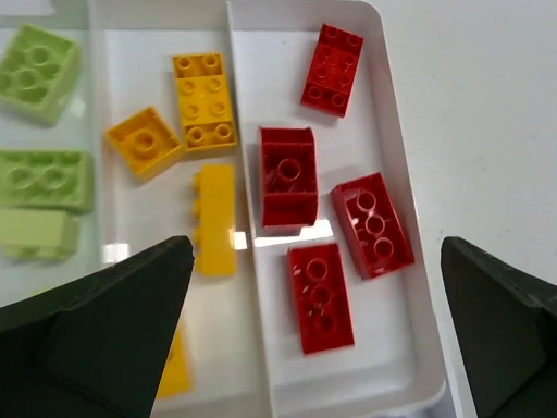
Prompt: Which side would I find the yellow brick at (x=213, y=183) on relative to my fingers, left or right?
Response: left

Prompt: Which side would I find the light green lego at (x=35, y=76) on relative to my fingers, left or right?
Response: left

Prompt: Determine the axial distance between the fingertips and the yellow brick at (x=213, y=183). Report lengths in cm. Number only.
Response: 7.8

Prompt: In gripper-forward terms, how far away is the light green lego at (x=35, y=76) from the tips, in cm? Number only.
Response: 12.4

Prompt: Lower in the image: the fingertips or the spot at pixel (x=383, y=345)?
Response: The spot at pixel (x=383, y=345).

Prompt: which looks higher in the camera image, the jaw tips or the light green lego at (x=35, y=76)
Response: The light green lego at (x=35, y=76).

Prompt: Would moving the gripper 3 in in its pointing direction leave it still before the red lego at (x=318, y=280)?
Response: No.

